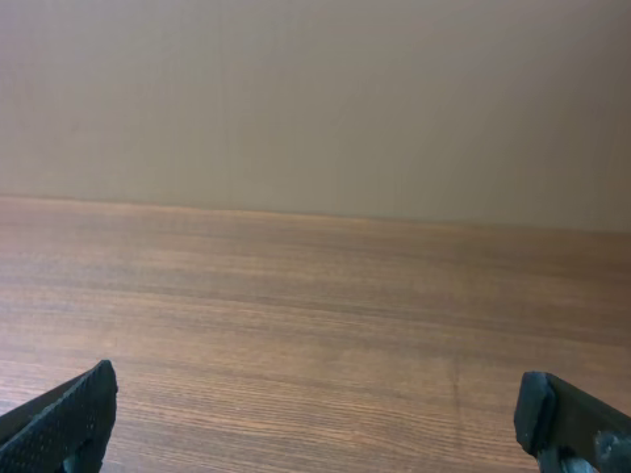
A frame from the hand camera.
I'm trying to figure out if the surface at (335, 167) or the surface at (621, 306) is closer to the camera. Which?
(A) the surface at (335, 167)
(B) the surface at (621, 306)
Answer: (B) the surface at (621, 306)
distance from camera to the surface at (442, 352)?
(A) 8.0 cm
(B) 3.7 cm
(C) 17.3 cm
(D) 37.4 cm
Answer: (D) 37.4 cm
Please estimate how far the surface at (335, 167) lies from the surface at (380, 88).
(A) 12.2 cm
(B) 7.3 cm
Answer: (A) 12.2 cm
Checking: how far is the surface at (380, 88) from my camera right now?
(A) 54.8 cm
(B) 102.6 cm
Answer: (A) 54.8 cm
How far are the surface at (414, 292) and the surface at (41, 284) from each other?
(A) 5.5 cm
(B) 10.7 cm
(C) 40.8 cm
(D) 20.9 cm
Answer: (C) 40.8 cm
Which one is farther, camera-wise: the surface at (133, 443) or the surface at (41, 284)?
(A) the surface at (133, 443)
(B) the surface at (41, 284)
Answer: (B) the surface at (41, 284)
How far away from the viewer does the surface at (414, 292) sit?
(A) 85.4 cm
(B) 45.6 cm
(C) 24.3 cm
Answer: (B) 45.6 cm
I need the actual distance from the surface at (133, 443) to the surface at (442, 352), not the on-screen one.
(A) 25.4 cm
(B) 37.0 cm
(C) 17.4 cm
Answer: (A) 25.4 cm
